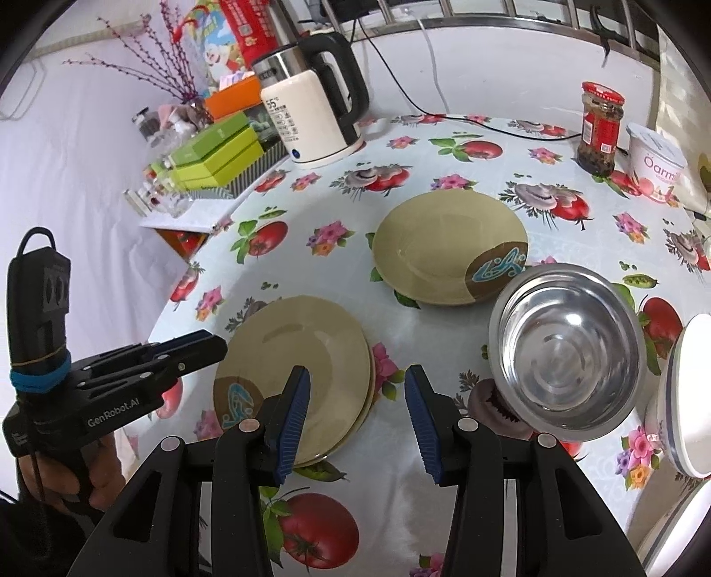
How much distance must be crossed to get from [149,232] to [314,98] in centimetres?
95.2

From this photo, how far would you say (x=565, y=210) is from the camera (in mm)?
233

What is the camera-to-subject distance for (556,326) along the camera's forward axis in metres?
0.177

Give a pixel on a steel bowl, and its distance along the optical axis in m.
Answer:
[564,350], 0.165 m

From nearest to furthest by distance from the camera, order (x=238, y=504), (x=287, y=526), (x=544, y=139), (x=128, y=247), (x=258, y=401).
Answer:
(x=238, y=504), (x=287, y=526), (x=258, y=401), (x=544, y=139), (x=128, y=247)

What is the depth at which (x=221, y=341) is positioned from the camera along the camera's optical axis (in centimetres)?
17.3

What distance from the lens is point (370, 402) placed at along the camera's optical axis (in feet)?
0.618

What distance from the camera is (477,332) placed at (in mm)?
201

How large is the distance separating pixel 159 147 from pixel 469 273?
0.925 metres

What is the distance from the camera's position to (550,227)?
0.229 meters

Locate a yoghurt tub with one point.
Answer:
(657,160)

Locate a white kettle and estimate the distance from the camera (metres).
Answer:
(311, 120), 0.373 metres

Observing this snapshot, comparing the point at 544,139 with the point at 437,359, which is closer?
the point at 437,359

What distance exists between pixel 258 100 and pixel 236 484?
0.705 m

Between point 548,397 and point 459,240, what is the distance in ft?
0.540

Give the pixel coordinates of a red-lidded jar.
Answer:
(600, 128)

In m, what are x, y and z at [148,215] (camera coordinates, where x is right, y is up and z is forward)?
(-0.811, 0.342, 0.810)

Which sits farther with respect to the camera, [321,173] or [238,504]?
[321,173]

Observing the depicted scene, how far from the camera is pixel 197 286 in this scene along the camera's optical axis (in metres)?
0.366

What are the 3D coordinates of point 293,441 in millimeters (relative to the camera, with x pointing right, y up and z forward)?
(-21, -46, 81)

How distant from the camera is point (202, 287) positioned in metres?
0.359

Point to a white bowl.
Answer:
(686,395)
